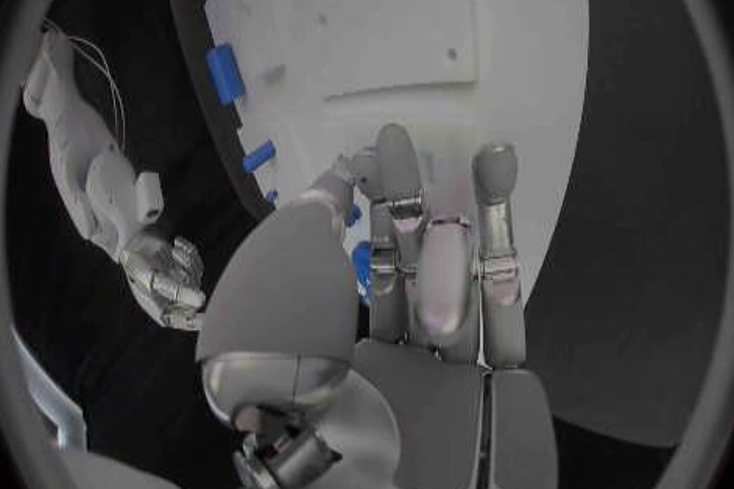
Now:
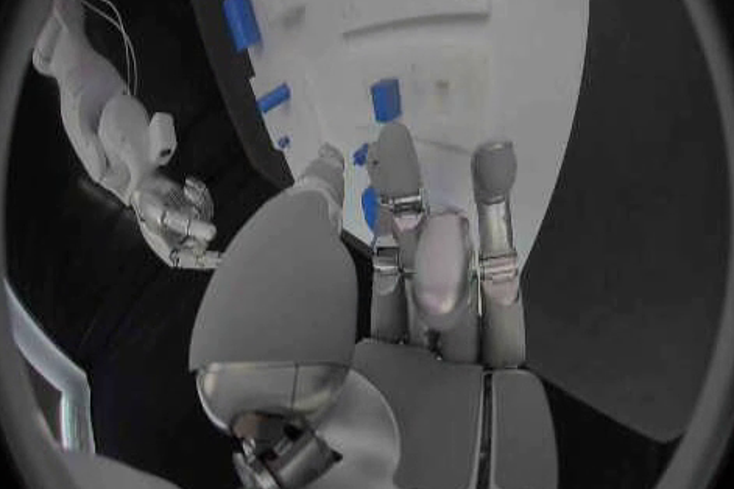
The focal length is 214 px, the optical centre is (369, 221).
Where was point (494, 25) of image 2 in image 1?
[482, 92]
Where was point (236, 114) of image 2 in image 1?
[225, 161]
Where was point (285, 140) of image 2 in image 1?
[274, 194]
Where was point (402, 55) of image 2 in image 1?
[386, 123]
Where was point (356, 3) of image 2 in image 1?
[335, 67]
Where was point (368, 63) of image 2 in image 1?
[351, 128]
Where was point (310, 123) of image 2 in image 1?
[298, 182]
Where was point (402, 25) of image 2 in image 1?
[385, 90]
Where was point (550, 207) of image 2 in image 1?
[543, 265]
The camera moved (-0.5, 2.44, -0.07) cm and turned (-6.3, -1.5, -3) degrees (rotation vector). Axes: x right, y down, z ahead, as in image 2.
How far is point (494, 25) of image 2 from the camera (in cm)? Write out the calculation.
Same point in image 1: (482, 92)
Lens distortion: too large to triangulate
Estimated depth ≈ 8.2 cm
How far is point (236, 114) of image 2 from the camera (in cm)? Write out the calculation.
Same point in image 1: (225, 161)
Lens distortion: too large to triangulate
Estimated depth ≈ 42.4 cm
